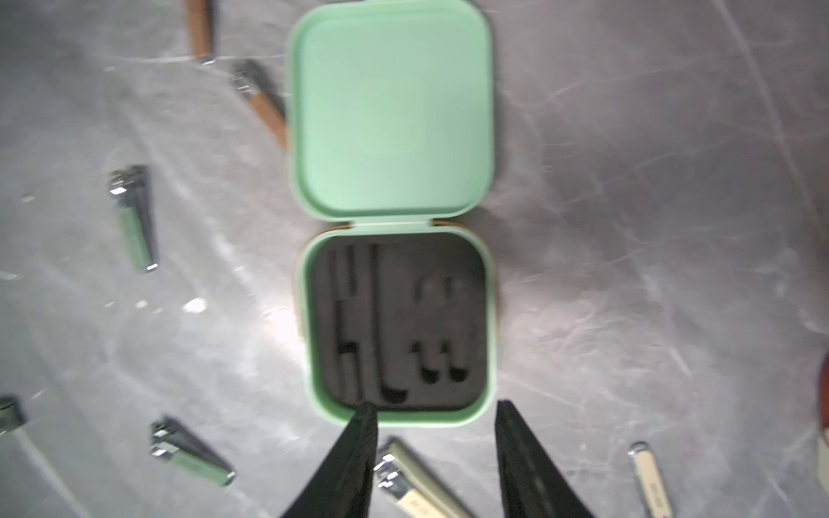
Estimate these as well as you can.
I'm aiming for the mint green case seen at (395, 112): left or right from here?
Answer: Left, no doubt.
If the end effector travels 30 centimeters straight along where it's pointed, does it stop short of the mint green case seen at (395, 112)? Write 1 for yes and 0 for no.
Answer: 0
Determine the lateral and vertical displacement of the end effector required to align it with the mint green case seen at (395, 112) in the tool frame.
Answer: Shift 1.6 centimeters left and 8.1 centimeters up.
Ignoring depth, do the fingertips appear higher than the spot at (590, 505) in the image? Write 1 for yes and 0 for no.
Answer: 1.
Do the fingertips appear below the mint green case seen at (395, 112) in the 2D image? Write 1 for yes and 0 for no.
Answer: 1.
